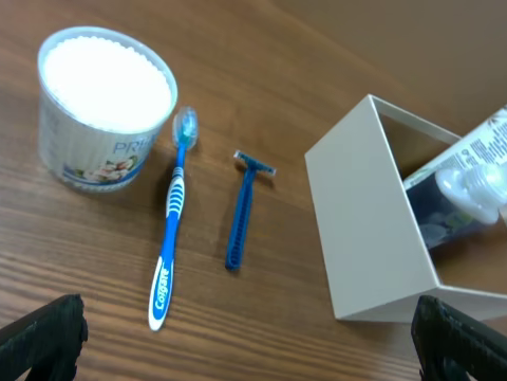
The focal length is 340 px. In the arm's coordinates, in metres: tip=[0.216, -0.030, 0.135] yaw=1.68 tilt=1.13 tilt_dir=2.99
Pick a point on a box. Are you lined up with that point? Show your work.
Box: at (484, 271)
Spot straight below the gripper: (127, 371)
Gap right in the picture ≈ 0.312 m
Gap up in the picture ≈ 0.101 m
Picture right, in the arm's axes = (cos(yaw), sin(yaw)) = (cos(1.68), sin(1.68)) = (-0.109, 0.994)
Picture up, in the arm's axes = (-sin(yaw), cos(yaw)) = (-0.994, -0.109)
Move = gap right * picture right + gap up * picture up = 0.312 * (-0.109, 0.994) + 0.101 * (-0.994, -0.109) = (-0.134, 0.299) m
Goal = tip + move = (0.216, -0.030) + (-0.134, 0.299) = (0.082, 0.269) m
Distance to move = sqrt((-0.134)^2 + 0.299^2) = 0.328 m
Lined up (within 0.02 m)? 0.328 >= 0.02, so no
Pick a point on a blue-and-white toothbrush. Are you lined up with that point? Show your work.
Blue-and-white toothbrush: at (185, 125)
Spot straight below the gripper: (127, 371)
Gap right in the picture ≈ 0.007 m
Gap up in the picture ≈ 0.189 m
Picture right, in the arm's axes = (cos(yaw), sin(yaw)) = (cos(1.68), sin(1.68)) = (-0.109, 0.994)
Picture up, in the arm's axes = (-sin(yaw), cos(yaw)) = (-0.994, -0.109)
Move = gap right * picture right + gap up * picture up = 0.007 * (-0.109, 0.994) + 0.189 * (-0.994, -0.109) = (-0.189, -0.014) m
Goal = tip + move = (0.216, -0.030) + (-0.189, -0.014) = (0.027, -0.044) m
Distance to move = sqrt((-0.189)^2 + (-0.014)^2) = 0.190 m
Lined up (within 0.02 m)? 0.190 >= 0.02, so no
